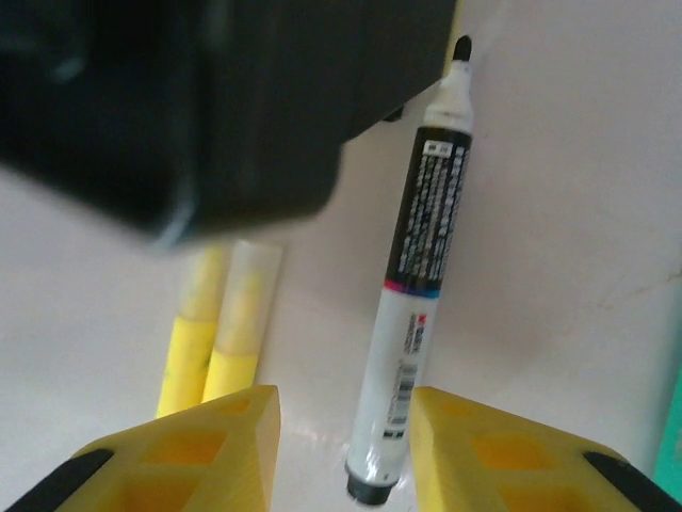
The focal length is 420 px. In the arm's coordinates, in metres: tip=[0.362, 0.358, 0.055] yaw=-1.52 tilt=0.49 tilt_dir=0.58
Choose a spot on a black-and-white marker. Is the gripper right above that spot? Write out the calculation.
Black-and-white marker: pixel (415, 288)
Going straight down, the gripper lands at: (364, 375)
Offset right in the image ≈ 0.013 m
Offset up in the image ≈ 0.025 m
Image right, in the arm's axes = (cos(yaw), sin(yaw)) = (cos(-1.52), sin(-1.52)) = (0.051, -0.999)
Image up, in the arm's axes = (-sin(yaw), cos(yaw)) = (0.999, 0.051)
Move = offset right · image right + offset up · image up = 0.013 · (0.051, -0.999) + 0.025 · (0.999, 0.051) = (0.026, -0.012) m
Goal = tip + move = (0.362, 0.358) + (0.026, -0.012) = (0.388, 0.346) m
Distance to move = √(0.026² + (-0.012)²) = 0.029 m
Lined up (within 0.02 m)? 0.029 ≥ 0.02, so no
